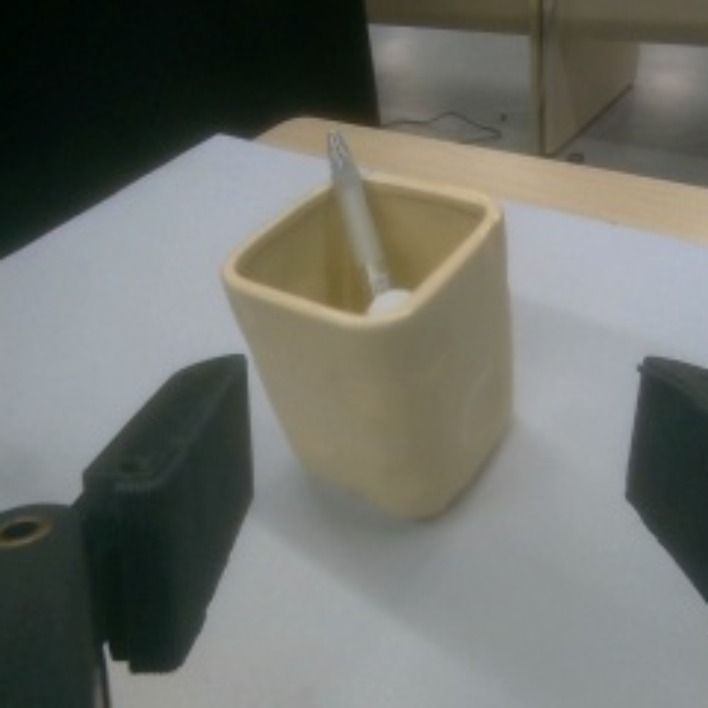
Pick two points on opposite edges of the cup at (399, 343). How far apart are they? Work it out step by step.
Real size ≈ 9.6 cm
Endpoints: (269, 394), (505, 302)
Size in pixels = √((505 − 269)² + (394 − 302)²) = 253 px
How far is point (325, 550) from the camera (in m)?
0.263
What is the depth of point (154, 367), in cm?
36.9
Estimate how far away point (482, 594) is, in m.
0.238
